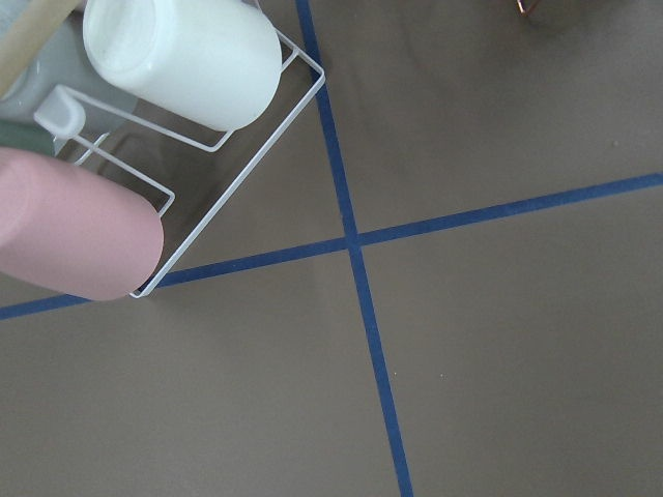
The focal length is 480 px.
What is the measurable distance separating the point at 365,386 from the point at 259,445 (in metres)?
0.095

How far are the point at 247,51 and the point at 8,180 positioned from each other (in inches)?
5.16

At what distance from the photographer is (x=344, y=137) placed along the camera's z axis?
1.203ft

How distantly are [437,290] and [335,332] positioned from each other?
0.278 ft

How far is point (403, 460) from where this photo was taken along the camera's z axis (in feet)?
1.215

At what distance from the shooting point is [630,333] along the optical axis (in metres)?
0.357

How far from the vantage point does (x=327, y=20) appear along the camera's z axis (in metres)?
0.365

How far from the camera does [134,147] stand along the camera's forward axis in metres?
0.376

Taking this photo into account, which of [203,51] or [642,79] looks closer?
[203,51]

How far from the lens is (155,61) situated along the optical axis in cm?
22.2

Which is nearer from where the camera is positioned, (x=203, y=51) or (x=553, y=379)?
(x=203, y=51)

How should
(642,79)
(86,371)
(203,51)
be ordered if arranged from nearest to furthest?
(203,51)
(642,79)
(86,371)

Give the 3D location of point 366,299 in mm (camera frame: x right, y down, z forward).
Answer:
(26, 37, 369)

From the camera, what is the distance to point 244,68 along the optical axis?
25.4 cm

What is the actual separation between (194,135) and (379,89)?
0.146 meters

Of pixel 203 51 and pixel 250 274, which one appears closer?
pixel 203 51

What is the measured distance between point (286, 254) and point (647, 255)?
26.9cm

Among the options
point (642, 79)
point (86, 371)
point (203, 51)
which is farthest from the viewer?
point (86, 371)

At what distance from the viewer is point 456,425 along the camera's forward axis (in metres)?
0.367

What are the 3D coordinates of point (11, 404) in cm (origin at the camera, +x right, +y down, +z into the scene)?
(-25.9, 12.4, 38.8)

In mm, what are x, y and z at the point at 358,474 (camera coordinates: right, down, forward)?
(21, 173, 373)

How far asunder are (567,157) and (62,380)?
427 millimetres

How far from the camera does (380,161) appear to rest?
0.365m
